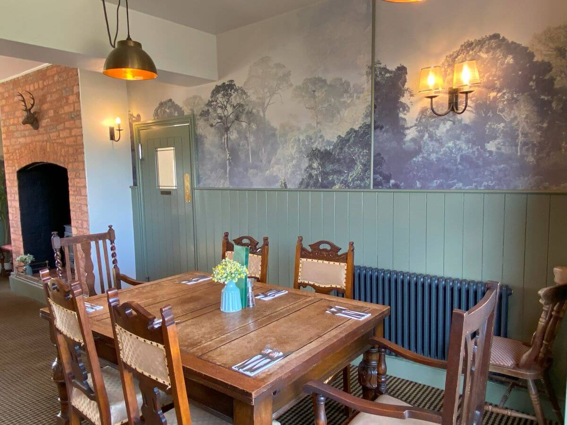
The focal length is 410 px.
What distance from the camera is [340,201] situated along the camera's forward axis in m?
3.20

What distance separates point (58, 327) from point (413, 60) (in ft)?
8.66

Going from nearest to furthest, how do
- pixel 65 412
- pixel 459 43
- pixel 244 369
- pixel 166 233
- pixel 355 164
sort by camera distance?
pixel 244 369 → pixel 65 412 → pixel 459 43 → pixel 355 164 → pixel 166 233

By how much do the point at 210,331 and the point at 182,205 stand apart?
2814 mm

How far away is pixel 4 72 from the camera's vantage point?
5008 millimetres

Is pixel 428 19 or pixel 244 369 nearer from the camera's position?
pixel 244 369

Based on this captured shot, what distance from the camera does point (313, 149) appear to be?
10.9 feet

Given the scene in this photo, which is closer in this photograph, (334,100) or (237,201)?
(334,100)

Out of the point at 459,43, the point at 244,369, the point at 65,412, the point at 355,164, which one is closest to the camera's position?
the point at 244,369

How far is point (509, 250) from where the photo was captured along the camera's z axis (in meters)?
2.52

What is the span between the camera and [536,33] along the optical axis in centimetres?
235

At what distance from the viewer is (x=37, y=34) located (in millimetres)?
2740

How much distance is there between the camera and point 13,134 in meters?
5.41

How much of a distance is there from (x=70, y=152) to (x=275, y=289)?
3346 millimetres

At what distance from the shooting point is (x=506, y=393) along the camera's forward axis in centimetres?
233

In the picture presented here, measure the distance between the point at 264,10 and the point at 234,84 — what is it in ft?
2.43

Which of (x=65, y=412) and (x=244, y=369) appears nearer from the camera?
(x=244, y=369)

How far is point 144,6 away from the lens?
3178mm

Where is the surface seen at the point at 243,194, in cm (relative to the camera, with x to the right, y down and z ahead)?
(-38, -17, 386)

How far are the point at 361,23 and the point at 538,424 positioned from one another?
2.77m

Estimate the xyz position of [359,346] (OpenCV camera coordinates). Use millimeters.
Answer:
(367, 651, 1967)

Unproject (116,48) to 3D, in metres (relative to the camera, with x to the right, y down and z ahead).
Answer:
(-0.95, -0.94, 2.32)

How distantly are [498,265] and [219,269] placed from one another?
176cm
